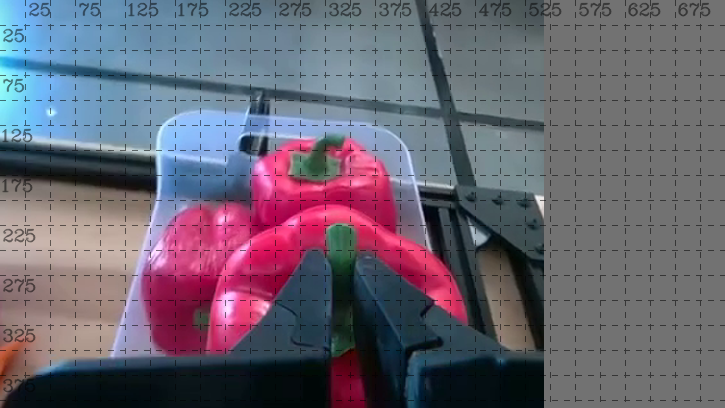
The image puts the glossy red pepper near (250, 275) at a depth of 13 centimetres.
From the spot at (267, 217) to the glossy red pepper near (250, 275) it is 8 centimetres.
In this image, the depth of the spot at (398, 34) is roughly 224 centimetres.
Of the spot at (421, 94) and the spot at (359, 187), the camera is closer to the spot at (359, 187).
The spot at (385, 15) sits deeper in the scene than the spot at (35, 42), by 36 centimetres.
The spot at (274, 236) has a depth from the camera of 13 centimetres.
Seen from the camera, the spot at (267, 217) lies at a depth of 20 centimetres.
